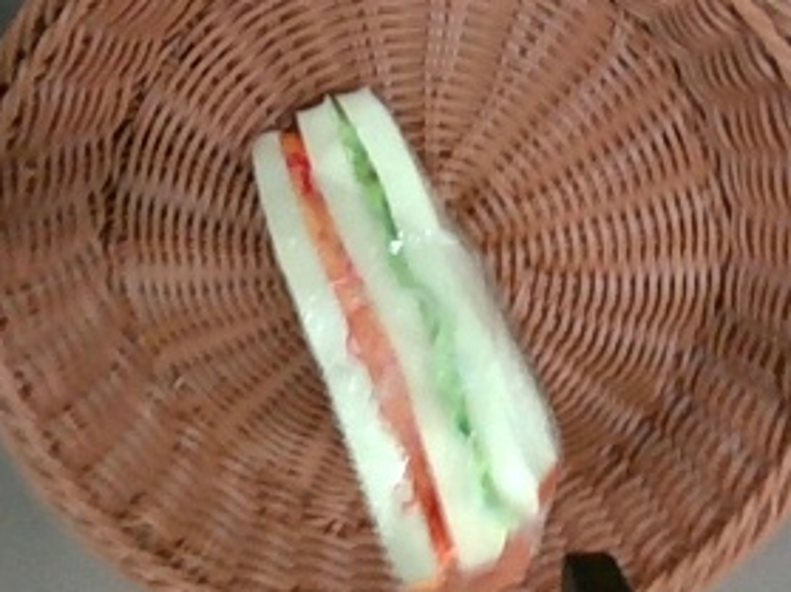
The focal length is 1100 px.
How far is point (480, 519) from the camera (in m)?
0.305
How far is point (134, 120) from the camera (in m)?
0.373
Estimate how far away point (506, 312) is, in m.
0.378
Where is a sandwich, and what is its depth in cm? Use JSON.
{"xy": [443, 412], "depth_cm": 31.4}
